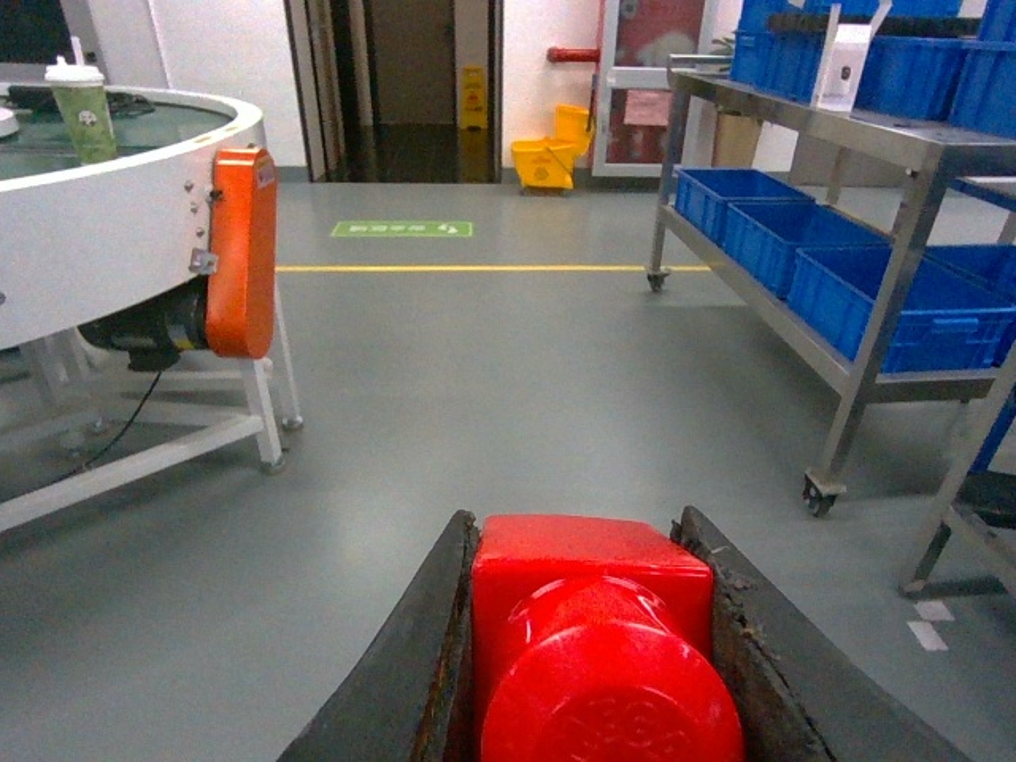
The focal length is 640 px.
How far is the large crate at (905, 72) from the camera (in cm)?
168.9
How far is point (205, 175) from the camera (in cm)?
128.4
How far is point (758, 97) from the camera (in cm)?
186.1
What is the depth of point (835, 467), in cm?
155.3
